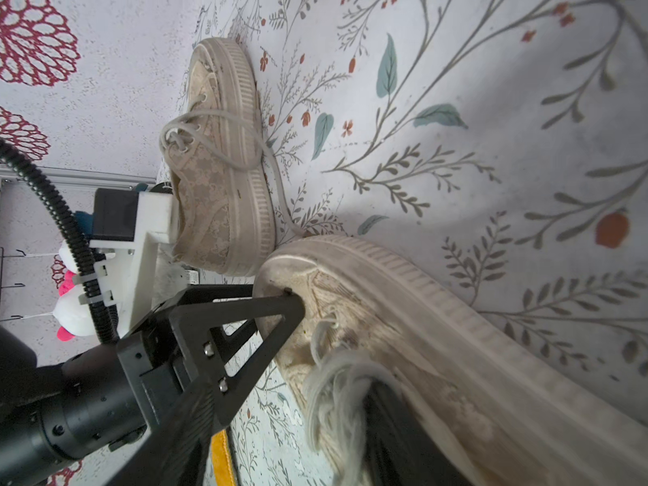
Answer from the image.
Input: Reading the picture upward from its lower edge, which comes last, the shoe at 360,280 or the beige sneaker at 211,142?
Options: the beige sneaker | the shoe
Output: the beige sneaker
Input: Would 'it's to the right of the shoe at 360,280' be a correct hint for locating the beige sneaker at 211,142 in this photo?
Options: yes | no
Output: no
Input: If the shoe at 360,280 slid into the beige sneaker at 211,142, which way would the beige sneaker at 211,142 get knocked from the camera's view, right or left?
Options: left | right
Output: left
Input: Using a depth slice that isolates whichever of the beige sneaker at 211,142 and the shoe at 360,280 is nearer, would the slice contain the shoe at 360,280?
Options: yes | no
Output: yes
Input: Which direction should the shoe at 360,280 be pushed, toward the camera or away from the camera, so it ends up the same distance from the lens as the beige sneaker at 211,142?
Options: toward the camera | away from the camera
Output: away from the camera
